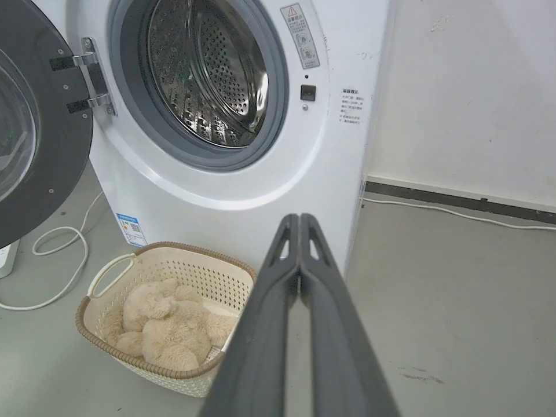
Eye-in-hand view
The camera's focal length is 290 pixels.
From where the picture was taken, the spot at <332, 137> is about 0.425 m away.
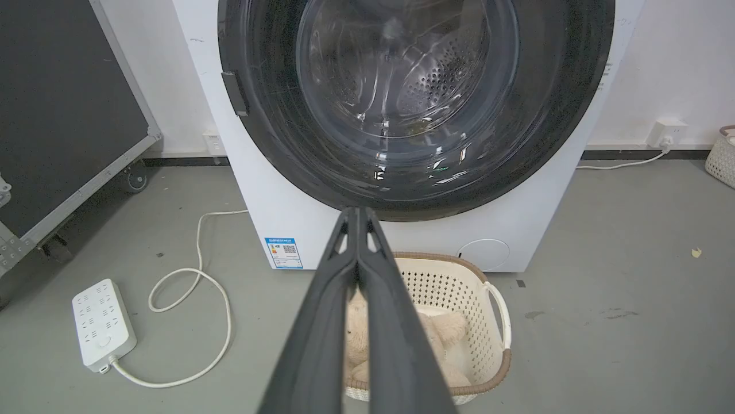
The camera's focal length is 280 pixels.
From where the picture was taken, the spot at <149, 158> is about 1.192 m away.
